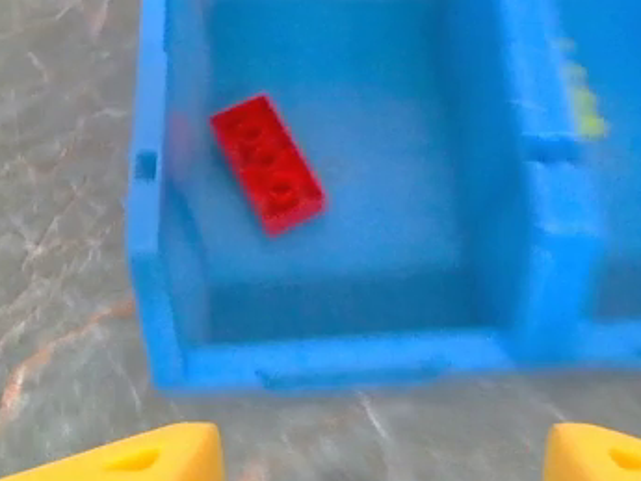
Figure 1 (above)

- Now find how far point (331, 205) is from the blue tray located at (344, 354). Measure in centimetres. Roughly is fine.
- 10 centimeters
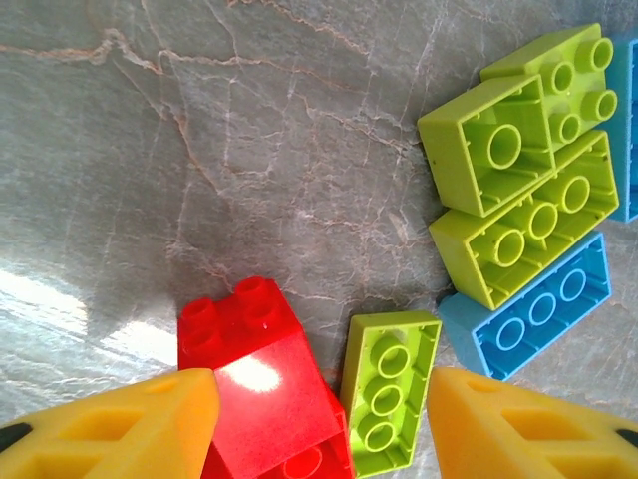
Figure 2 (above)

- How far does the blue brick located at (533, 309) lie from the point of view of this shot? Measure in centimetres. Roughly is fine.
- 15 centimeters
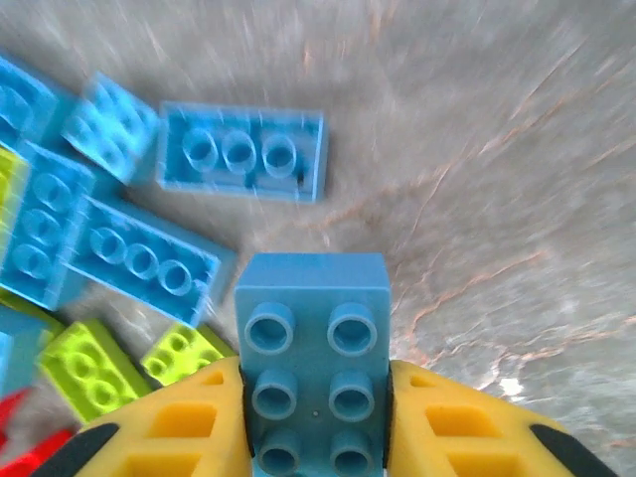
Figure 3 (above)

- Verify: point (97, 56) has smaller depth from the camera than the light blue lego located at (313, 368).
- no
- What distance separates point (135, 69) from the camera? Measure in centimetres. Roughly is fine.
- 18 centimeters
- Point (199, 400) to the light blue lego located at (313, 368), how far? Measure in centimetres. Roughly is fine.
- 2 centimeters
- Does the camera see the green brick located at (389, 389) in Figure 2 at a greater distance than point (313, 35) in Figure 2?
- yes
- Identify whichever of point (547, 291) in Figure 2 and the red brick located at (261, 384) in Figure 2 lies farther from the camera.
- point (547, 291) in Figure 2
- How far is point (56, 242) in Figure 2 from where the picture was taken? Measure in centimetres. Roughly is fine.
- 10 centimeters
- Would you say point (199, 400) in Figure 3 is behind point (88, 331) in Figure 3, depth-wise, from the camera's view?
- no
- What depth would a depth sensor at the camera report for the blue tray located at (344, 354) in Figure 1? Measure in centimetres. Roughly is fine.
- 29 centimeters
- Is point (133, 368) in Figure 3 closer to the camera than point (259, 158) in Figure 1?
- yes
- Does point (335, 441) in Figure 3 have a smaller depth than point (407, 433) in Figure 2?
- yes
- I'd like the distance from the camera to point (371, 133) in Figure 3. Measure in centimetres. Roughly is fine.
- 16 centimeters
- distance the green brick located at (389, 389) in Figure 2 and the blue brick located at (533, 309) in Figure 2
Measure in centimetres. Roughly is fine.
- 6 centimeters
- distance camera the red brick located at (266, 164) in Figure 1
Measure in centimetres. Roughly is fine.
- 35 centimeters
